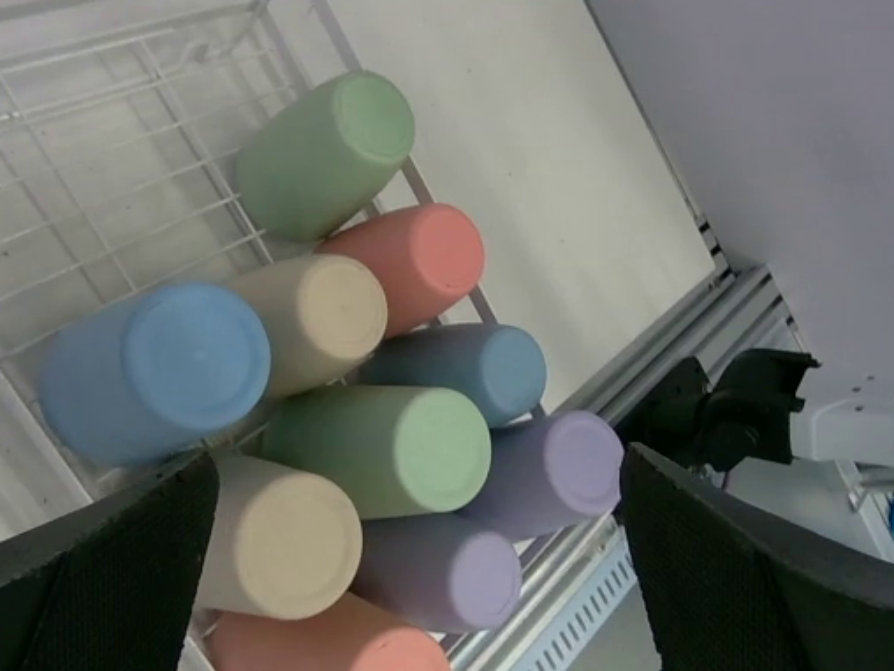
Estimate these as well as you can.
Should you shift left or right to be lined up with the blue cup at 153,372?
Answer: Left
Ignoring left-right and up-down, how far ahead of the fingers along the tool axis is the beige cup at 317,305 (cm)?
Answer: 15.6 centimeters
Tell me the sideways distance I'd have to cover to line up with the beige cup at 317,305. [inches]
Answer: Left 1.9 inches
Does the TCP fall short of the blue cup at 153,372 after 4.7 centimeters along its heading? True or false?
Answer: True
